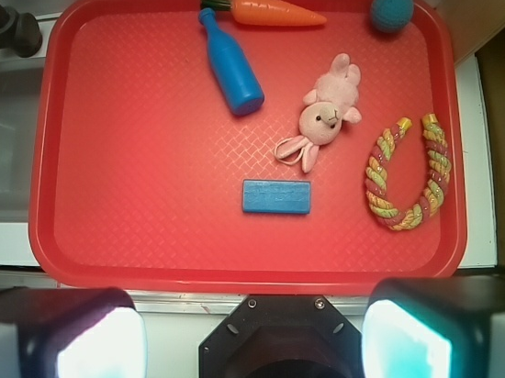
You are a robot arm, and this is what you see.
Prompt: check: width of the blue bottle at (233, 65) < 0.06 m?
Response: Yes.

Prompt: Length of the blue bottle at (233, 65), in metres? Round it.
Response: Roughly 0.11 m.

